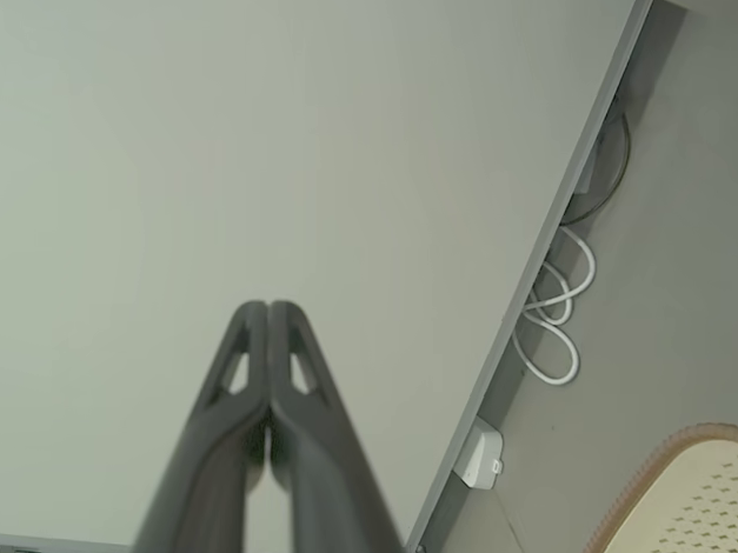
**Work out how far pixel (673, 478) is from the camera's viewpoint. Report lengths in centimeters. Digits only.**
45.1

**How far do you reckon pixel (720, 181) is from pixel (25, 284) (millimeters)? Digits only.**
759

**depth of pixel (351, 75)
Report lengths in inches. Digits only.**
24.3

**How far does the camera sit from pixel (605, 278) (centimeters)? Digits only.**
75.6

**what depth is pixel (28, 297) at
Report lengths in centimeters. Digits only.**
63.3

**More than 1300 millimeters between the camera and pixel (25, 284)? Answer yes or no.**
No.

